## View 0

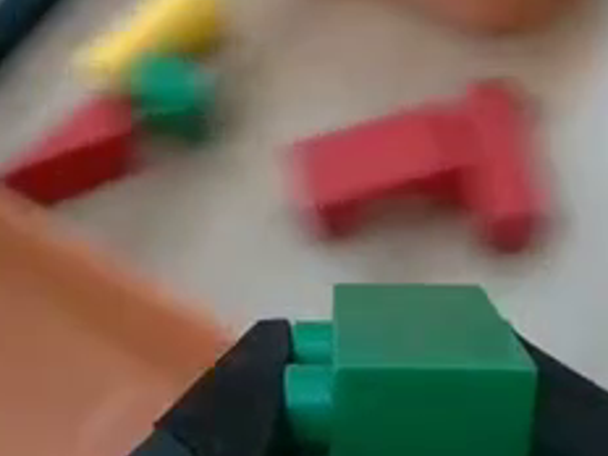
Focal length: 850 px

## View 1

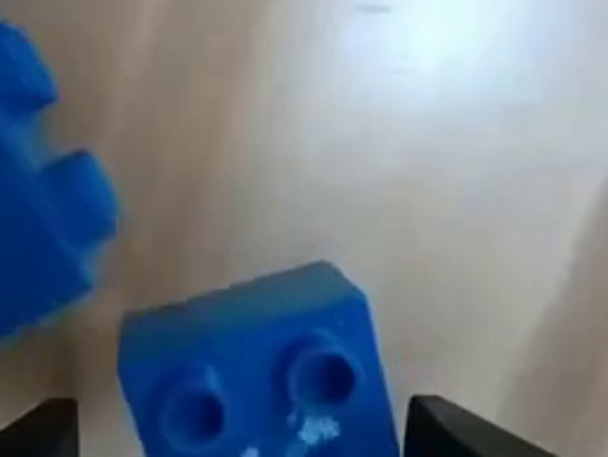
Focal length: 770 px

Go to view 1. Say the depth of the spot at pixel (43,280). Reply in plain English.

The camera is 8.3 centimeters from the spot at pixel (43,280).

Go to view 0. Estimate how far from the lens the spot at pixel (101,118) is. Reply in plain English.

About 34.0 centimeters from the camera.

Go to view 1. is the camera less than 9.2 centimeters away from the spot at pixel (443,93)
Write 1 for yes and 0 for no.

0

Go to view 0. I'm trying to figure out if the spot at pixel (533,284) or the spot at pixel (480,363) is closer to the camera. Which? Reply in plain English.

The spot at pixel (480,363), it seems.

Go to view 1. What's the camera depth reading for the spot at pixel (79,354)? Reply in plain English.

Roughly 11.2 centimeters from the viewpoint.

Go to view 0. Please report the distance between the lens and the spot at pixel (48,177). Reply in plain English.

About 34.3 centimeters.

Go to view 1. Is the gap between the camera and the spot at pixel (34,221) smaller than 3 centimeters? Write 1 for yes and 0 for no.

0

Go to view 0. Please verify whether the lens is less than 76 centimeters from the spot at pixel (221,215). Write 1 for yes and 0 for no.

1

